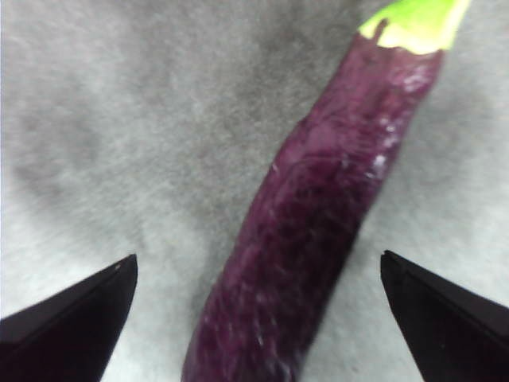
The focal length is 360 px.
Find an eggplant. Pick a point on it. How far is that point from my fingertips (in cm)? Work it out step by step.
Where the fingertips would meet: pixel (260, 264), depth ~ 13.3 cm
Eggplant: pixel (258, 324), depth ~ 11.3 cm
Ahead = object depth - fingertip depth = 11.3 - 13.3 = -2.0 cm
Right of the fingertips ~ 0.0 cm
Down from the fingertips ~ 1.4 cm
Straight-line distance = sqrt(ahead**2 + right**2 + down**2) = sqrt((-2.0)**2 + 0.0**2 + 1.4**2) = 2.4 cm
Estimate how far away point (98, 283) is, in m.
0.105
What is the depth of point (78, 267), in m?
0.159
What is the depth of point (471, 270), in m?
0.144
